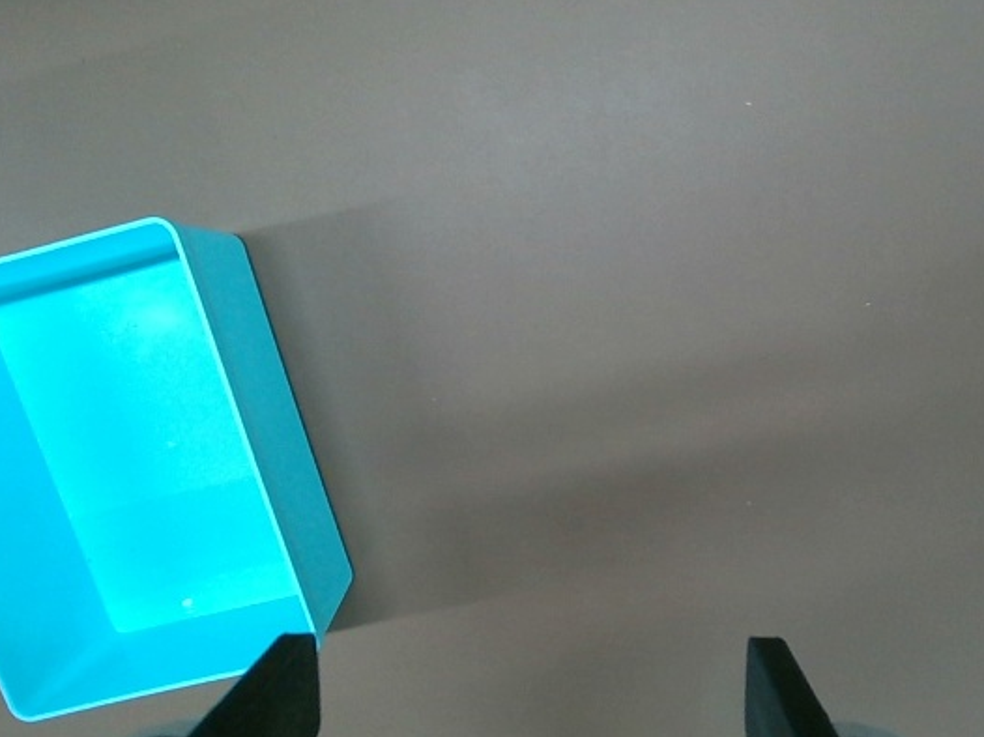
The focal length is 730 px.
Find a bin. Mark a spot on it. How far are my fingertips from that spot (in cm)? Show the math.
Where the fingertips would meet: pixel (536, 648), depth: about 16.4 cm
Bin: pixel (285, 477), depth: about 52.6 cm
Ahead = object depth - fingertip depth = 52.6 - 16.4 = 36.2 cm
Right of the fingertips: about -20.6 cm
Down from the fingertips: about 1.3 cm
Straight-line distance = sqrt(ahead^2 + right^2 + down^2) = sqrt(36.2^2 + (-20.6)^2 + 1.3^2) = 41.7 cm
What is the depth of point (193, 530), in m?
0.606
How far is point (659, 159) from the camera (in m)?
0.535
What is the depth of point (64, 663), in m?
0.572
